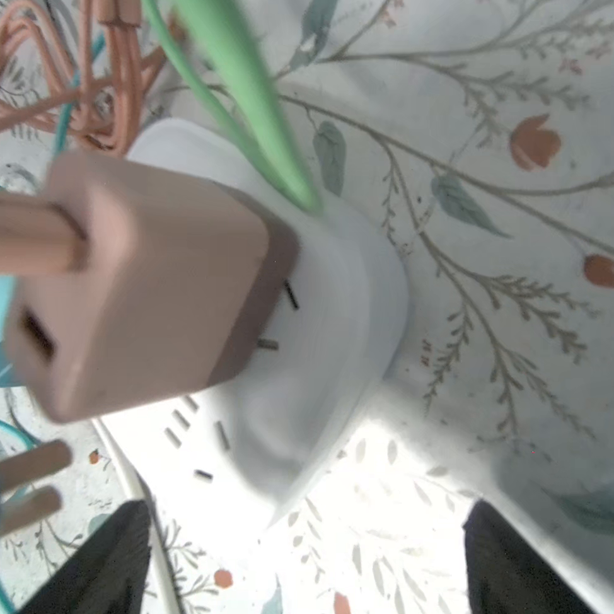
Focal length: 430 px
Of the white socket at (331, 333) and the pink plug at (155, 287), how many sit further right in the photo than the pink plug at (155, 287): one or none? One
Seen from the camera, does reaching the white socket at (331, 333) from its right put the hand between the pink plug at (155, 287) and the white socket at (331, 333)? No
